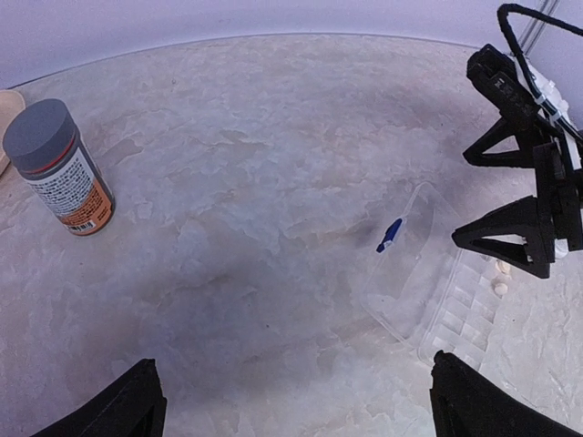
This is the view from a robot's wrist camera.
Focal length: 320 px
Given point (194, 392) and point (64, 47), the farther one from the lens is point (64, 47).
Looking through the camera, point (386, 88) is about 38.1 cm away.
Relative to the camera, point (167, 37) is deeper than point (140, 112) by 9.3 cm.
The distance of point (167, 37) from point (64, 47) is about 16.3 cm.
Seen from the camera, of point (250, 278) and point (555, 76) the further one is point (555, 76).
